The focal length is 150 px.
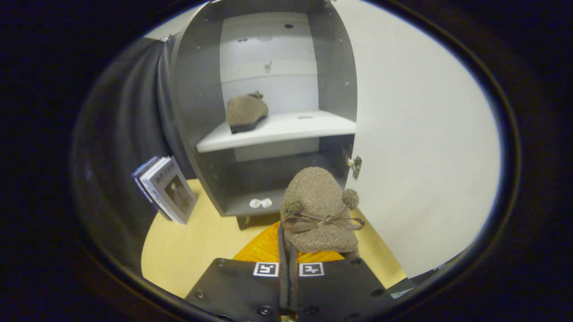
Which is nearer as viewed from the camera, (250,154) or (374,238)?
(374,238)

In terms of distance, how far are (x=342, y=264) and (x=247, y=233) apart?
42.7cm

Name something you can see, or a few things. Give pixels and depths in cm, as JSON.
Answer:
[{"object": "white shelf", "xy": [286, 129], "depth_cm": 25.7}, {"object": "yellow floor", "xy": [192, 250], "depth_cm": 31.9}, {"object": "shoe cabinet", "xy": [197, 112], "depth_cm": 23.3}]

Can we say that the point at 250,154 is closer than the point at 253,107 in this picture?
No

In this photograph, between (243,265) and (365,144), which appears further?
(365,144)

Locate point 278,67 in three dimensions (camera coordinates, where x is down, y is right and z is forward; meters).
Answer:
(-0.395, -0.042, 0.394)

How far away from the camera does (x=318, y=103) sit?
49.5cm

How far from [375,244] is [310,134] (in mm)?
413

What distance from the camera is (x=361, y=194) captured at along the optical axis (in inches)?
12.50

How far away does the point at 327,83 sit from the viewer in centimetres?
37.6

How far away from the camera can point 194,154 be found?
0.23 m

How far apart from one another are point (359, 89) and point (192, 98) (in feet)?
1.09

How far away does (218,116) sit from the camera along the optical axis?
1.201 ft

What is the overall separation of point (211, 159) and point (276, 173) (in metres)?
0.24

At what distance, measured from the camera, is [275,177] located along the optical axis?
1.543 feet

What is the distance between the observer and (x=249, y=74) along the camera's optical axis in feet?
1.29

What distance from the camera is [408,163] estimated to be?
6.86 inches

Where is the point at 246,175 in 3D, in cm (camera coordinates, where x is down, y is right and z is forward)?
(3.6, -14.8, 48.3)
